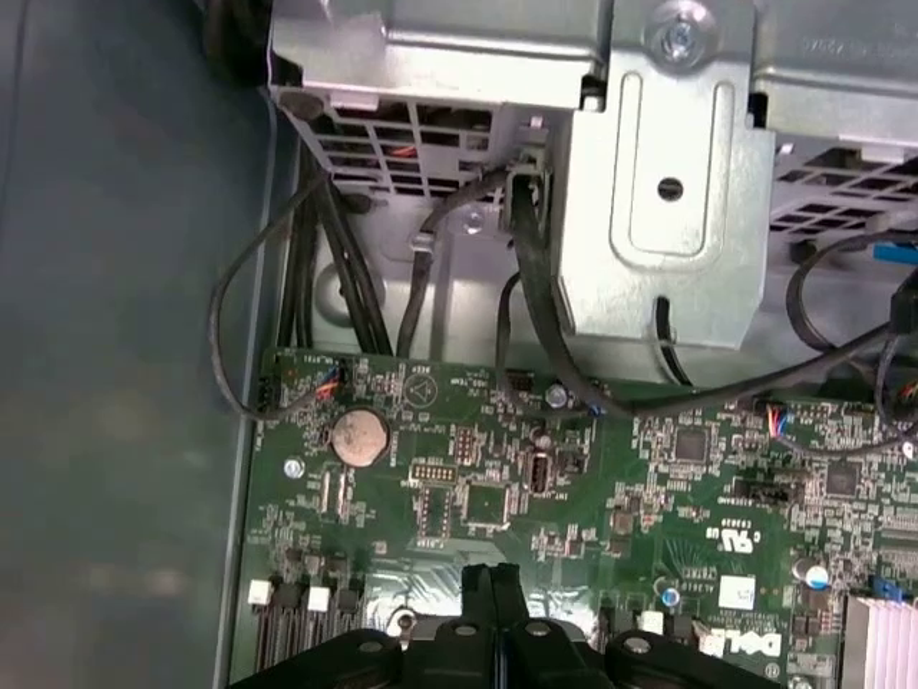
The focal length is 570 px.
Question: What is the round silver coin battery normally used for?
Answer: Keeping the clock and settings powered

Question: Depth estimate for the green motherboard located at [630, 472], please. In cm, please.
Answer: 21.3 cm

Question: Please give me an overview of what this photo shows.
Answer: A green circuit board with many small parts and connectors fills the lower part of the view, with silver metal panels above it. Several dark cables run between the two. A black gripper reaches in from the bottom edge.

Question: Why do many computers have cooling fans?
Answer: Fans move hot air away so the parts do not overheat.

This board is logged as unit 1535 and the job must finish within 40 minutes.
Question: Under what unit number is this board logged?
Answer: Unit 1535

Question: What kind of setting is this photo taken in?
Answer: Inside an open computer case

Question: The coin battery located at [359, 432] width, in cm?
Answer: 2.2 cm

